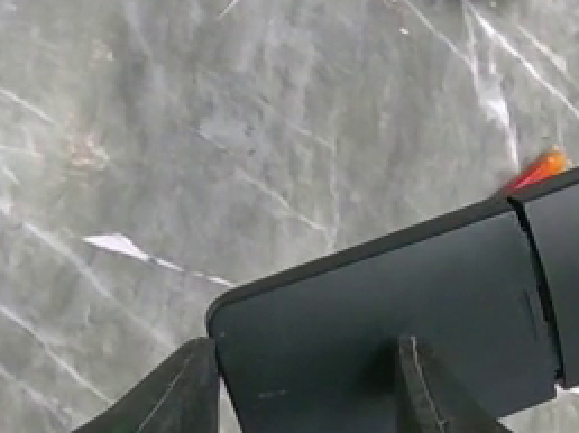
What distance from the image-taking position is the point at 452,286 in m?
0.15

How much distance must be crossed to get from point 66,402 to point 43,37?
13.0 cm

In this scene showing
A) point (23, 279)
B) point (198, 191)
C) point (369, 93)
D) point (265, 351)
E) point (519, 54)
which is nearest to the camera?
point (265, 351)

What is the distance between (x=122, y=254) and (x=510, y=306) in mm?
203

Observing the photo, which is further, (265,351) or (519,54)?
(519,54)

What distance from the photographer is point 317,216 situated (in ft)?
1.19

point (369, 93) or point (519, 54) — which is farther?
point (519, 54)

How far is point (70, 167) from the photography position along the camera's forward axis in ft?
1.05

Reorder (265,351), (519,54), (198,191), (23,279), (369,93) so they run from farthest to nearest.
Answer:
(519,54)
(369,93)
(198,191)
(23,279)
(265,351)

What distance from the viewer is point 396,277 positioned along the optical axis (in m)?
0.15

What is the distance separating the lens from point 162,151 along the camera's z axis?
335 millimetres

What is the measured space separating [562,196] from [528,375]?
0.03 m

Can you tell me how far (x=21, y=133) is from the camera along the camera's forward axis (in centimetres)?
31.3

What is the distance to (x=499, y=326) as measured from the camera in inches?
6.03

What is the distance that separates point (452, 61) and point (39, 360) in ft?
0.70

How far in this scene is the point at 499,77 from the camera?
40.1 cm

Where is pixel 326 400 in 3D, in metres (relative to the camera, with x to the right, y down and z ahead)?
(0.007, 0.032, 0.153)

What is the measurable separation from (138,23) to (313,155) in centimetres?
8.6

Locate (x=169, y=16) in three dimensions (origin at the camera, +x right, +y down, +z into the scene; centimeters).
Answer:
(-4.4, -7.4, 33.4)

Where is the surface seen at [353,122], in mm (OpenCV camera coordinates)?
(27, -39, 369)

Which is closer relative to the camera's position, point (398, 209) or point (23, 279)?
point (23, 279)

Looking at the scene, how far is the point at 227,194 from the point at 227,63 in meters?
0.05

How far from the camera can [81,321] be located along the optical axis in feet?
1.06
